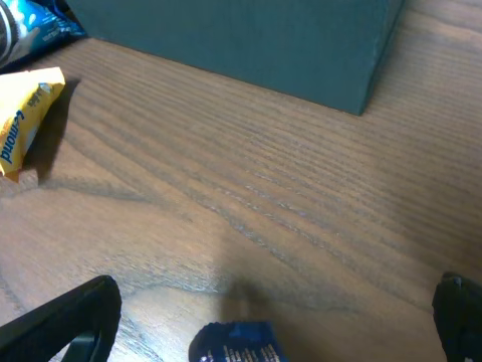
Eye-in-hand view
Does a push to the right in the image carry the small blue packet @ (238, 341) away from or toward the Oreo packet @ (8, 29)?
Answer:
away from
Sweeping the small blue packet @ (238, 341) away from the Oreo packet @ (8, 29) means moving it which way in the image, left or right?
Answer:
right
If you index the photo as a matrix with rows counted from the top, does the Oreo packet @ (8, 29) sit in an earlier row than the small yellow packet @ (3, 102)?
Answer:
yes
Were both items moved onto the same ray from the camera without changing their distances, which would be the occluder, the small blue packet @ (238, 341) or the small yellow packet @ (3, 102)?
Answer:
the small blue packet
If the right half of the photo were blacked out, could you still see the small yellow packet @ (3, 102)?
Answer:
yes
